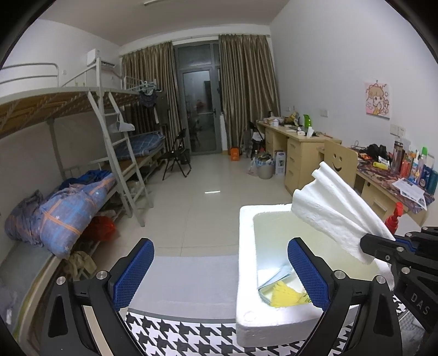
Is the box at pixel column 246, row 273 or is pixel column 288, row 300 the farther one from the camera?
pixel column 288, row 300
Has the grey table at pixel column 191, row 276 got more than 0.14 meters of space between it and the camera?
yes
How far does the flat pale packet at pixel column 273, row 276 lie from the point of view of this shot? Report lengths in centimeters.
25.8 centimeters
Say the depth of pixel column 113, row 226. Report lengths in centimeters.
135.7 centimeters
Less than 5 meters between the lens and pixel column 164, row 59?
yes
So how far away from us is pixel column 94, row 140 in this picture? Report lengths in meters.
2.187 meters
